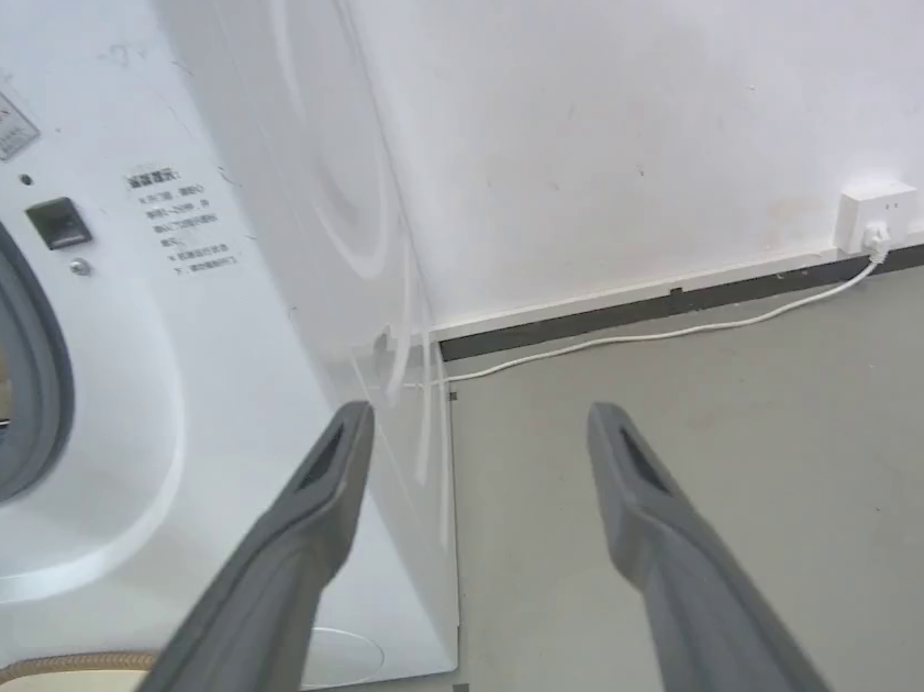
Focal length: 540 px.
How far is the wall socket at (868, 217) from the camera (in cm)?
76.9
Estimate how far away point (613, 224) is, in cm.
79.5
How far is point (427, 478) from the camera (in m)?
0.54
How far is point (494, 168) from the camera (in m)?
0.75
